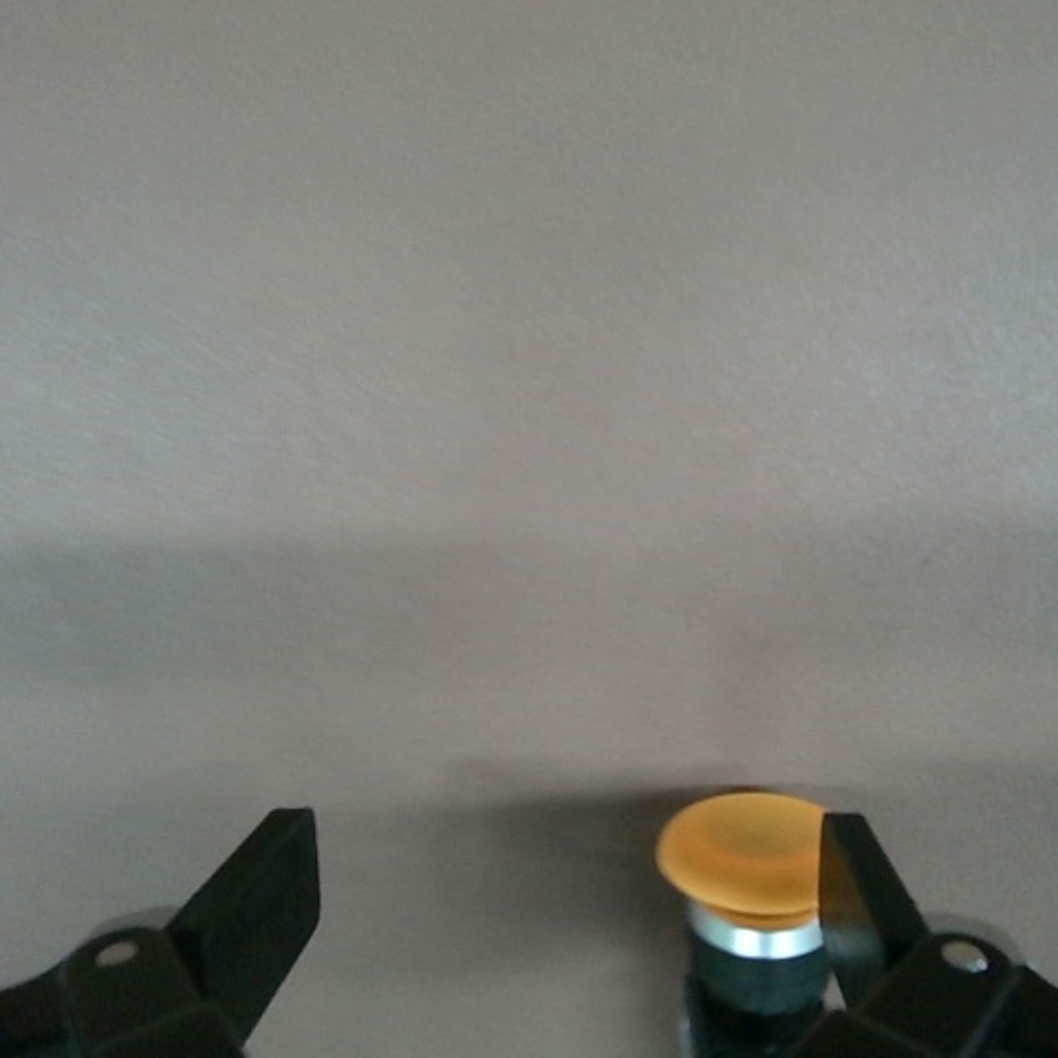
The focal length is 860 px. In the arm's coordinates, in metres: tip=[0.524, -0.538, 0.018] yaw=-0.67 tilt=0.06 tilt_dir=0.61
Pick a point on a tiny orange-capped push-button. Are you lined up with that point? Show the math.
Tiny orange-capped push-button: pixel (743, 858)
Where the gripper would land: (573, 820)
Offset right in the picture ≈ 0.033 m
Offset up in the picture ≈ 0.002 m
Picture right, in the arm's axes = (cos(yaw), sin(yaw)) = (cos(-0.67), sin(-0.67)) = (0.784, -0.621)
Picture up, in the arm's axes = (-sin(yaw), cos(yaw)) = (0.621, 0.784)
Move = offset right × picture right + offset up × picture up = 0.033 × (0.784, -0.621) + 0.002 × (0.621, 0.784) = (0.027, -0.019) m
New position = tip + move = (0.524, -0.538) + (0.027, -0.019) = (0.551, -0.557) m
Length of the move = √(0.027² + (-0.019)²) = 0.033 m
Lined up (within 0.02 m)? 0.033 ≥ 0.02, so no
